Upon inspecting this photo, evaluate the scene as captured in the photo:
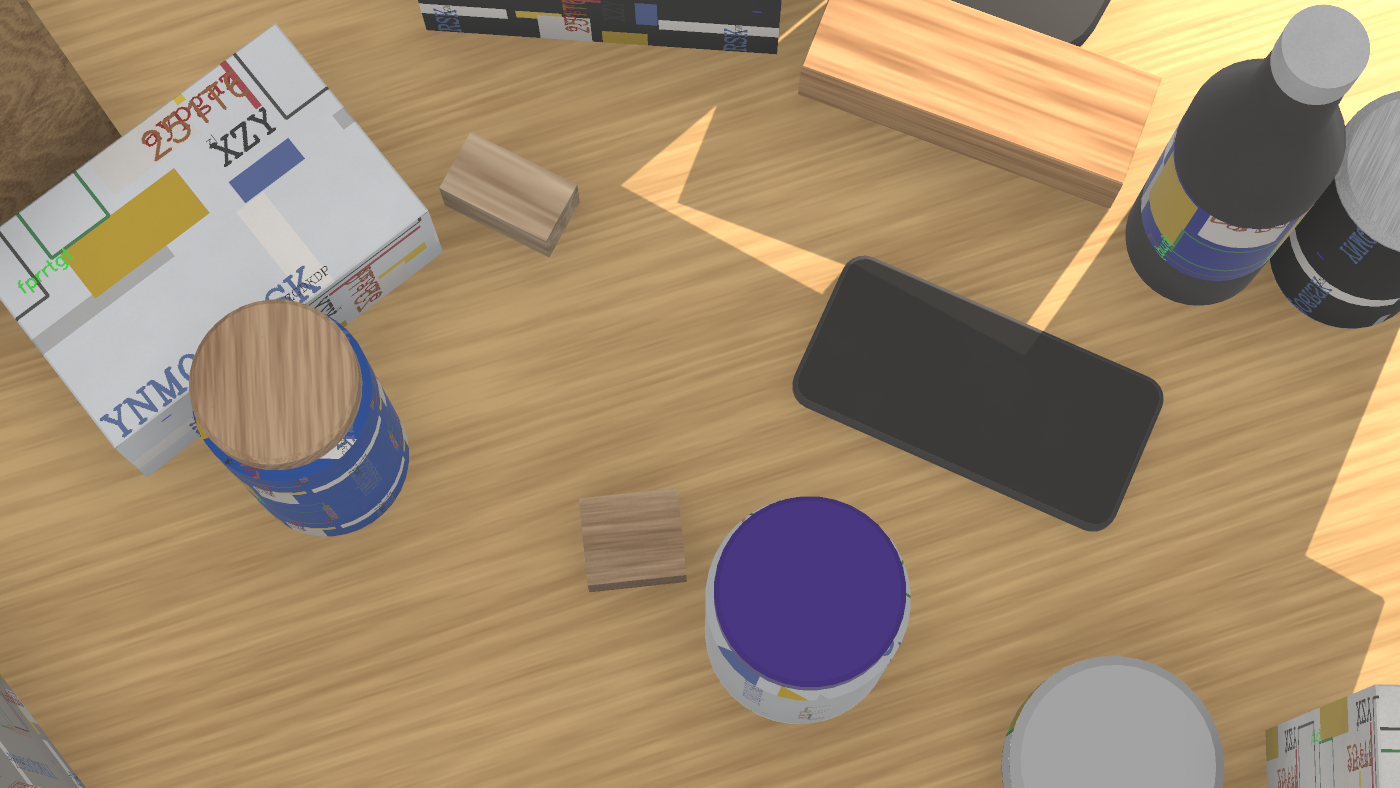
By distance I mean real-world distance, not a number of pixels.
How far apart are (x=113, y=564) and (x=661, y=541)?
0.749 ft

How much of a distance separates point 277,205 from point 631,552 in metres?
0.200

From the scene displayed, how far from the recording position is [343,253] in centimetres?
101.7

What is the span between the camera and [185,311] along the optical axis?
1.012 metres

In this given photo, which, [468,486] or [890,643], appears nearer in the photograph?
[890,643]

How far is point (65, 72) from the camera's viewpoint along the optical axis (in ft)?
3.238

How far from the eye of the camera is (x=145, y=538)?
105.5 cm

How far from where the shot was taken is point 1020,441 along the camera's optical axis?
105.6 cm

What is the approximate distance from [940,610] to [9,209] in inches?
16.34

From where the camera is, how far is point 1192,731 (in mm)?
1002

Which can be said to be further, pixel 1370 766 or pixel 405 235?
pixel 405 235

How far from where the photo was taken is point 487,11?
107.6cm

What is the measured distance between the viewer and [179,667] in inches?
41.06

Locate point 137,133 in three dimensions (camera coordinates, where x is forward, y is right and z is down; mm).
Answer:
(1028, -228, -106)

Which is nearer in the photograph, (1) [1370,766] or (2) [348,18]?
(1) [1370,766]

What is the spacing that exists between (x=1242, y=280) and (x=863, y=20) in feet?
0.628

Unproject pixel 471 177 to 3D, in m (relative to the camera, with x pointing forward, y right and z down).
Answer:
(1.063, -0.096, -0.091)
